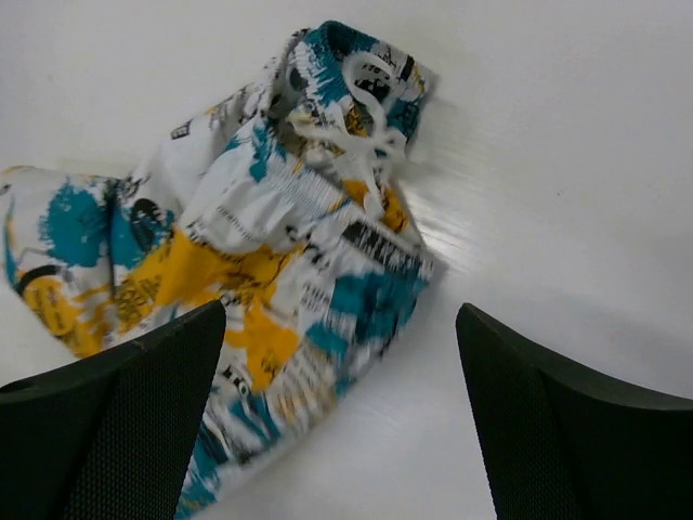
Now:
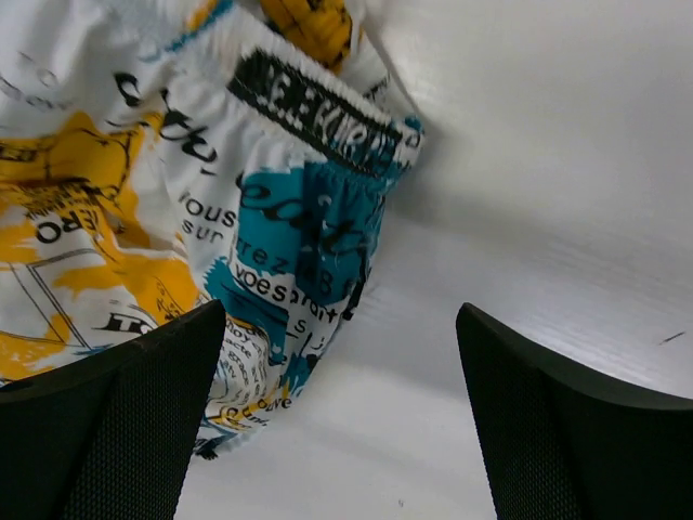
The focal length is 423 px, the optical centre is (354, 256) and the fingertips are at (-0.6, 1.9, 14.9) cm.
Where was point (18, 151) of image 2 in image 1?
[235, 258]
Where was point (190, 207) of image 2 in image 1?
[307, 291]
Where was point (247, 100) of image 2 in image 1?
[349, 241]
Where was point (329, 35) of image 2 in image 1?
[392, 220]
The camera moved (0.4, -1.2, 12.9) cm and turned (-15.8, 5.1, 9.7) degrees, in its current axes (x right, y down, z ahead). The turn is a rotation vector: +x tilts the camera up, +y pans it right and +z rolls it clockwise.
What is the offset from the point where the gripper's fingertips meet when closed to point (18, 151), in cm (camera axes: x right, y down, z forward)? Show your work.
In image 1: (235, 258)
Lens distortion: small
With the camera's turn undone = (235, 258) rotated by (15.8, -5.1, -9.7) degrees = (181, 162)
Shift in x = 181 - 18 = 163 px
Pixels from centre = 181 - 354 = -173 px
Depth = (focal length × move right - pixels from centre × move ahead) / shift = (423 × 0.4 - (-173) × 12.9) / 163 = (169.2 - (-2231.7)) / 163 = 2400.9 / 163 = 14.7 cm
Right of the camera = (x - centre x) × depth / focal length = (18 - 354) × 14.7 / 423 = -11.7 cm
Down from the camera = (y - centre y) × depth / focal length = (151 - 256) × 14.7 / 423 = -3.6 cm
From the fingertips = (right, down, depth) - fingertips = (-11.7, -3.6, 14.7) - (-0.6, 1.9, 14.9) = (-11.1, -5.5, -0.2) cm
Would the fingertips close on that exact spot? no
